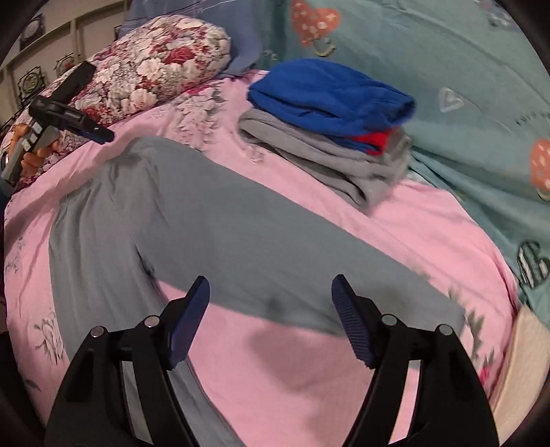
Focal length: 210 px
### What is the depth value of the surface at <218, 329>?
Approximately 19.1cm

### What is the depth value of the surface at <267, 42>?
Approximately 42.8cm

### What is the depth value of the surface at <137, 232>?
Approximately 23.8cm

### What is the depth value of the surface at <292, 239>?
Approximately 25.4cm

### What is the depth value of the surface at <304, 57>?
Approximately 40.4cm

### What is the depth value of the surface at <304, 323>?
Approximately 20.3cm

